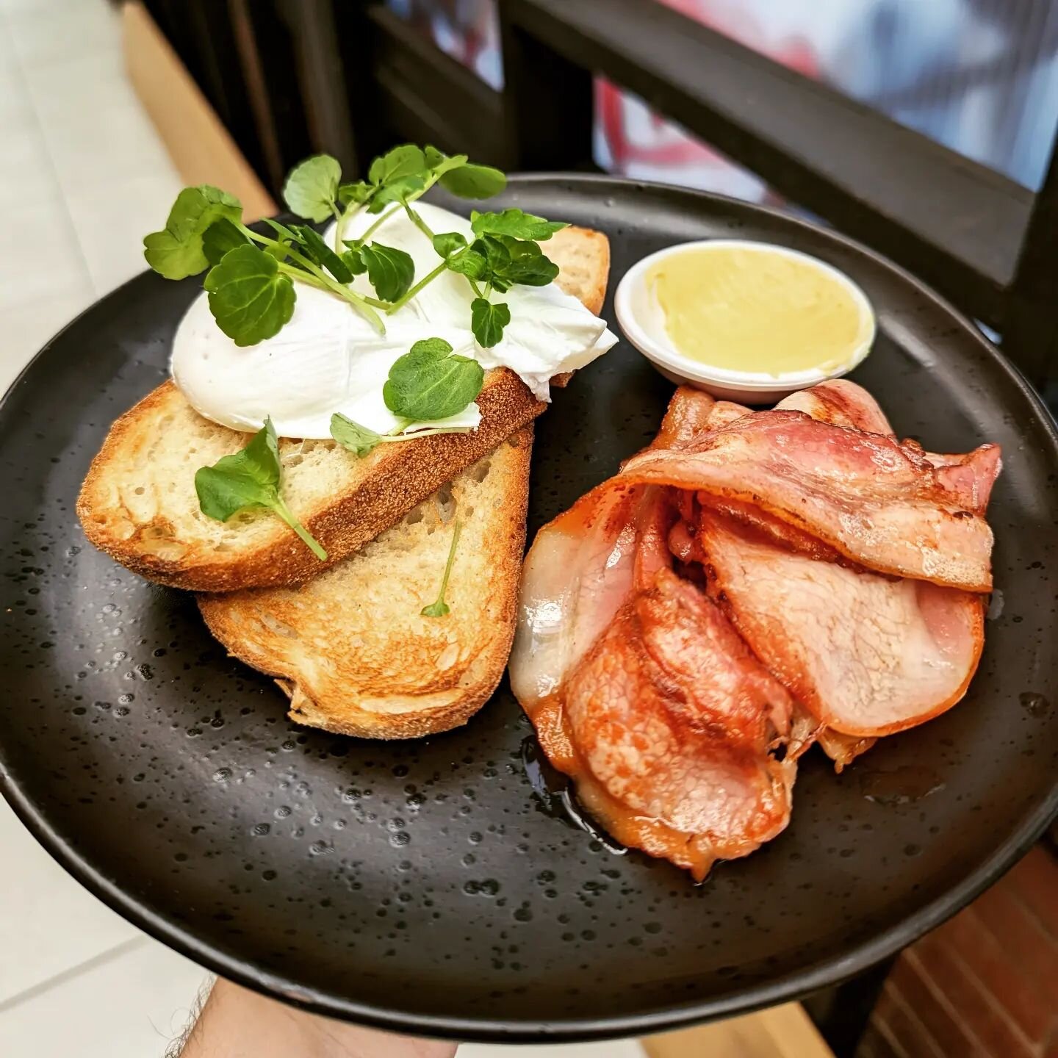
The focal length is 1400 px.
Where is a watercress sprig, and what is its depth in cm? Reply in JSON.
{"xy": [319, 264], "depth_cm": 33.2}
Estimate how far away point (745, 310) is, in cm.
36.9
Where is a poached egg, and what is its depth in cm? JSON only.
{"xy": [361, 355], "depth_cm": 32.5}
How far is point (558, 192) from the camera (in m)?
0.43
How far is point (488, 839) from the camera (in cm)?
28.9
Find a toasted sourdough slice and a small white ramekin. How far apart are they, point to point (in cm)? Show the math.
Toasted sourdough slice: pixel (314, 473), depth ≈ 32.5 cm
Small white ramekin: pixel (704, 375), depth ≈ 35.1 cm
Difference in the image plane ≈ 9.7 cm
Depth difference = 35.1 − 32.5 = 2.6 cm
Distance = √(difference in the image plane² + depth difference²) = √(9.7² + 2.6²) = 10.0 cm
